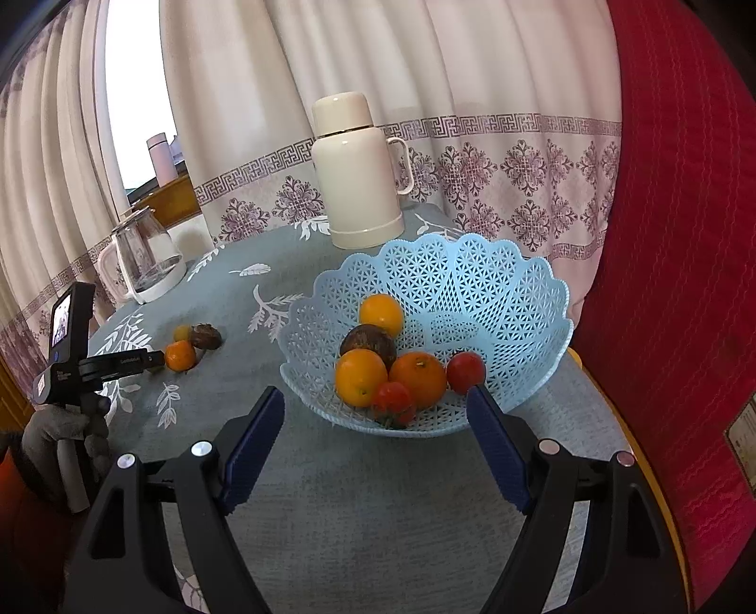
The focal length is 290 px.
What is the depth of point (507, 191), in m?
0.670
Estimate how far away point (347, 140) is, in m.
0.362
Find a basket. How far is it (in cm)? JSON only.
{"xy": [471, 293], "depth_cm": 26.5}
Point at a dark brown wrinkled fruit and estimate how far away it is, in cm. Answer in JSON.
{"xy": [366, 335], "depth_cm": 21.9}
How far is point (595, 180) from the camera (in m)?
0.617
